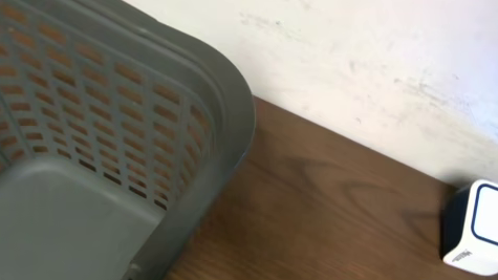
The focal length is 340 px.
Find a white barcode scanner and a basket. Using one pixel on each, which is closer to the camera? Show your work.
White barcode scanner: pixel (484, 207), depth ≈ 49.6 cm
Basket: pixel (93, 117), depth ≈ 33.8 cm
Comparison: 33.8 < 49.6
Closer: basket
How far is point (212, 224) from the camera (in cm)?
47.0
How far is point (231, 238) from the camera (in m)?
0.47
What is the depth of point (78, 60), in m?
0.28
